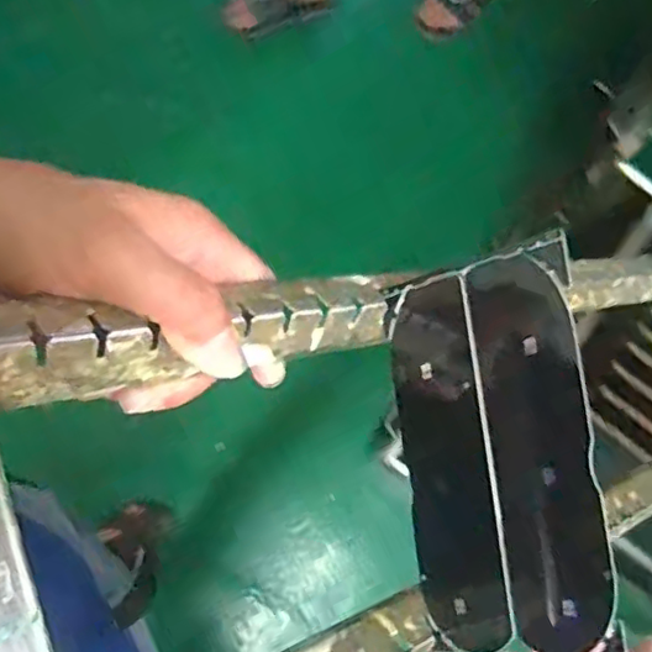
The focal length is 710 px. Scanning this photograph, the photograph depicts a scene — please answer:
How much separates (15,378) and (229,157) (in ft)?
5.860

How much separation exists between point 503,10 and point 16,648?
6.572 feet

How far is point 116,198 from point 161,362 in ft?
0.187

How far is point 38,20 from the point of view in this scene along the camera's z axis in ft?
5.338

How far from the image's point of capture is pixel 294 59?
1800 millimetres

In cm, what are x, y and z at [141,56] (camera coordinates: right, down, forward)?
(-39.7, -57.0, 171.4)

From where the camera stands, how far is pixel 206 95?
1820 millimetres

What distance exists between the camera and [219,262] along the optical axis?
0.946ft

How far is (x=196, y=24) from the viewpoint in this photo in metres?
1.706

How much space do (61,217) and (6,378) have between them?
6.3 cm

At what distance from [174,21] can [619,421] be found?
139.8 cm

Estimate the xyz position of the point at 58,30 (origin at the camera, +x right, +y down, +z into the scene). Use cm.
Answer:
(-54.5, -59.1, 164.0)

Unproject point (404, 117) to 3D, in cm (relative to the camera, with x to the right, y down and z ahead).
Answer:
(20.3, -50.6, 190.1)

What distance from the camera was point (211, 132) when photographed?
1881 millimetres

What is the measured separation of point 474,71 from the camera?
6.439ft

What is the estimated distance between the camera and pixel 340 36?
179.1 cm

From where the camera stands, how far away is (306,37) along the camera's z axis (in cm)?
178.1
